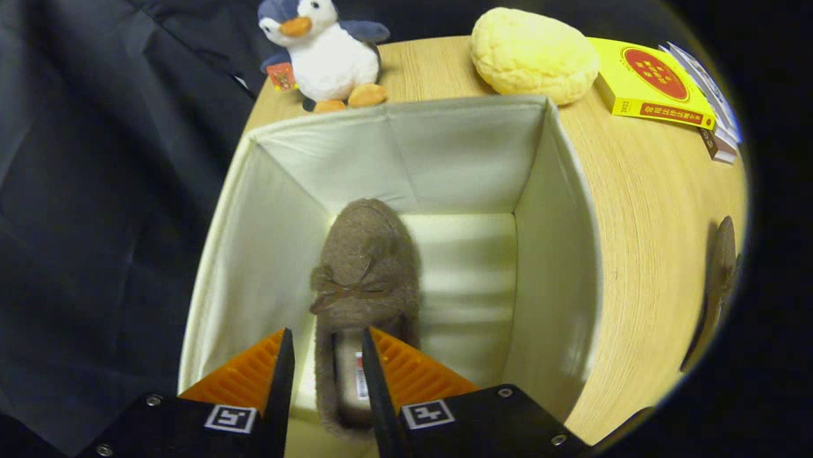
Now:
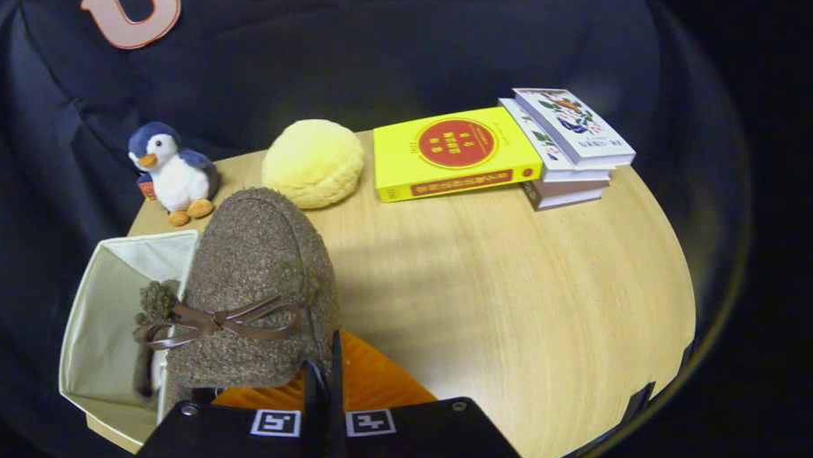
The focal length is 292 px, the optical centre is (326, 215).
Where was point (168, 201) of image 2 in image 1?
[318, 85]
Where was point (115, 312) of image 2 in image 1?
[278, 265]
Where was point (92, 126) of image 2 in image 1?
[172, 30]
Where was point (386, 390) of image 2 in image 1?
on the gripper
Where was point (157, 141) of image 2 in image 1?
[313, 2]
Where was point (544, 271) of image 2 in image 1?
out of view
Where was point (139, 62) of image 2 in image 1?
out of view
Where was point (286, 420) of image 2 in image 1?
on the gripper
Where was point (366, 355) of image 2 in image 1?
moved
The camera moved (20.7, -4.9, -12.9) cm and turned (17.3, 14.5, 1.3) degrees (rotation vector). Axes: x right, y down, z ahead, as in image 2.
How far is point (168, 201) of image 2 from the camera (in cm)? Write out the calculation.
Same point in image 1: (318, 85)
Lens distortion: too large to triangulate
Depth ≈ 51.4 cm
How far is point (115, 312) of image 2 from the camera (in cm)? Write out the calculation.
Same point in image 1: (278, 265)
Lens distortion: too large to triangulate
Depth ≈ 30.8 cm
